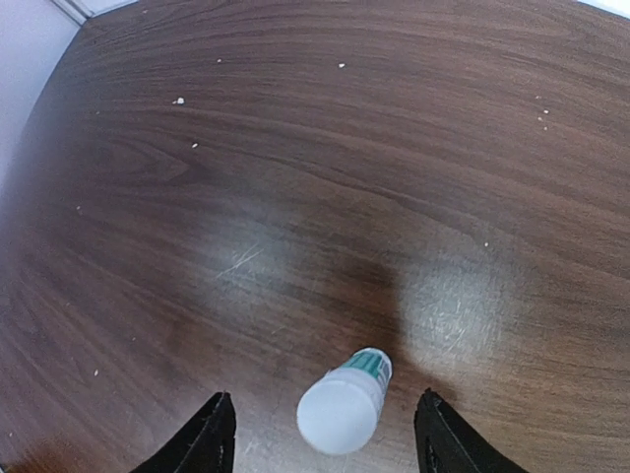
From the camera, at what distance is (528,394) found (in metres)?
0.141

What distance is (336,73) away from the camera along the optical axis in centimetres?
21.6

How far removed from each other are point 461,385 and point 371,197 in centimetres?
11.6

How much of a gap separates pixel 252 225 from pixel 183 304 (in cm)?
7.1

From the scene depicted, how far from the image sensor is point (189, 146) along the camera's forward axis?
23.4 centimetres

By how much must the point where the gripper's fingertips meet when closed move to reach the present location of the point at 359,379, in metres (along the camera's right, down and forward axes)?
(0.010, -0.013, -0.002)

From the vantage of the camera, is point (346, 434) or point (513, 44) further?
point (513, 44)

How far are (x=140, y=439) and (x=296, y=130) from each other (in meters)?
0.251

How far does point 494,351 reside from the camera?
152mm

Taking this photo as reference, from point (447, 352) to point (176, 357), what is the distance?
0.549 feet

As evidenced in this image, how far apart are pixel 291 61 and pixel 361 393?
0.228 meters

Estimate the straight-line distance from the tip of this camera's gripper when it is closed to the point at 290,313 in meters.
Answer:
0.095

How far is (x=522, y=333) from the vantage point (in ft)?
0.492

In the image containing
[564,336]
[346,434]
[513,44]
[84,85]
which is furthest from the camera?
[84,85]

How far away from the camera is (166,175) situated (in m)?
0.234

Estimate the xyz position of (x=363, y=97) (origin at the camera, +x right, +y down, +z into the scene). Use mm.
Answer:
(29, -90, 206)

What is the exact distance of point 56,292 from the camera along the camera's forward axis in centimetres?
24.6

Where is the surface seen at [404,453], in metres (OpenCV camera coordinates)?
(0.046, 0.119, 0.151)

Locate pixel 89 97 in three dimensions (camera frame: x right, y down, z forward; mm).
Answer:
(-270, -161, 304)

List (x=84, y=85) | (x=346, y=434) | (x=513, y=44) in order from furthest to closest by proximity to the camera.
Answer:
(x=84, y=85) > (x=513, y=44) > (x=346, y=434)

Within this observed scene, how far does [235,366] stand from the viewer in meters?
0.186

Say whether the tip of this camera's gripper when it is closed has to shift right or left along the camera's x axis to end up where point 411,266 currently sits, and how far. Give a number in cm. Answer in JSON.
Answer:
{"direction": "right", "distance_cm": 4.8}

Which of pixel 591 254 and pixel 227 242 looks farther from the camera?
pixel 227 242

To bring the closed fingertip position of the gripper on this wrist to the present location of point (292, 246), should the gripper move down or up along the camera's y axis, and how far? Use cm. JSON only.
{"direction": "up", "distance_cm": 4.7}

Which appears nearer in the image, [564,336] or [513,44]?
[564,336]

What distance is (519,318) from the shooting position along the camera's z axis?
0.152 metres

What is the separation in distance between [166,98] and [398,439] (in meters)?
0.309
